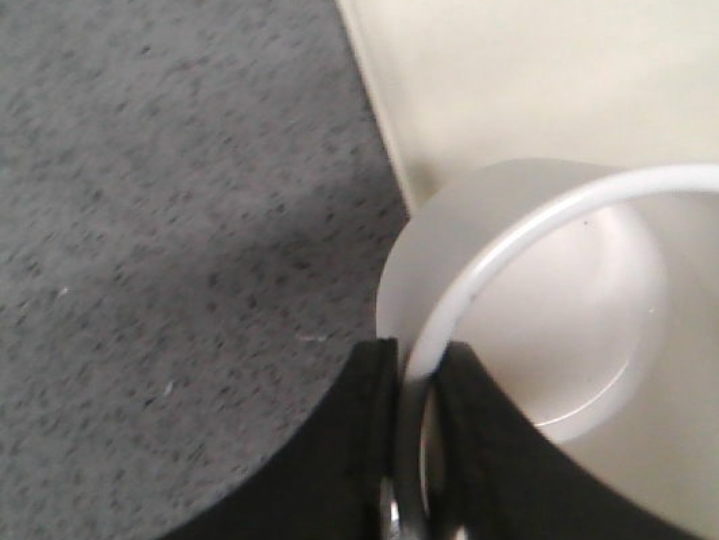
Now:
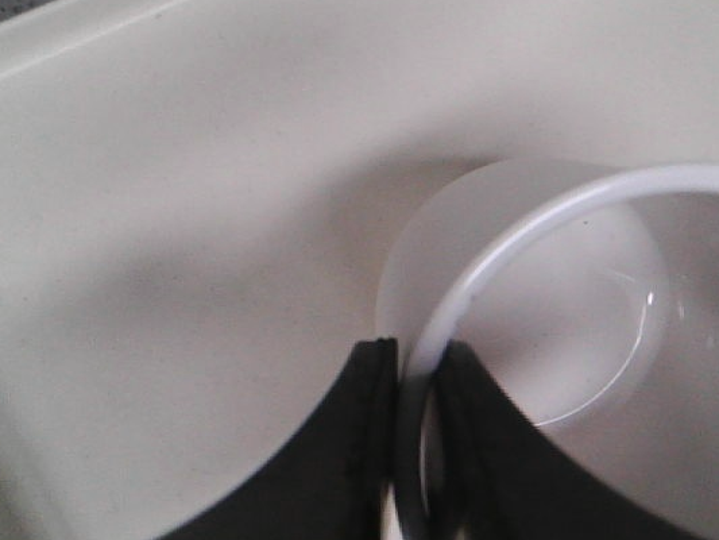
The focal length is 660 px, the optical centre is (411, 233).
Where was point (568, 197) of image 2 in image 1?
moved
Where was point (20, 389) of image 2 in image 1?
[421, 122]
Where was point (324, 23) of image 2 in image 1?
out of view
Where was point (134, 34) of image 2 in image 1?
out of view
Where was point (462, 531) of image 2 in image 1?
on the gripper
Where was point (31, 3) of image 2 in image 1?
out of view
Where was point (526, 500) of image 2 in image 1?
on the gripper
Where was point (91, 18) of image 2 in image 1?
out of view
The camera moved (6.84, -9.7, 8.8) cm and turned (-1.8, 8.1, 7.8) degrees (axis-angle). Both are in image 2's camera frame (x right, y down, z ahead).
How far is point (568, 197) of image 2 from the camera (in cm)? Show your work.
Same point in image 1: it moved, so can't triangulate
Depth by eye ≈ 9.9 cm
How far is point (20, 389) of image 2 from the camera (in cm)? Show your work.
Same point in image 1: (421, 122)
Lens distortion: small
Corrected for the turn = (421, 122) rotated by (1.8, -8.1, -7.8) degrees = (310, 105)
Parallax in x = 310 - 20 = 290 px
Pixels from centre = 310 - 411 = -101 px
Depth = (focal length × move right - pixels from centre × move ahead) / parallax = (660 × 6.84 - (-101) × 8.8) / 290 = (4514.4 - (-888.8)) / 290 = 5403.2 / 290 = 18.6 cm
